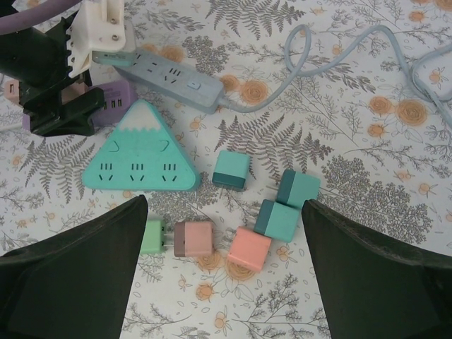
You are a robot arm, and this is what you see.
> Using column numbers that increase to the right, is the column of the teal plug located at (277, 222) the bigger number compared with the purple power strip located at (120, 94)?
Yes.
> If the teal triangular socket is tapped gently on its left side as the camera sees it, so it shifts a bit, are the teal plug and the teal triangular socket further apart or closer together afterwards?
Closer together.
> If your eyes travel down the frame, which of the teal plug or the purple power strip is the final one they meet?
The teal plug.
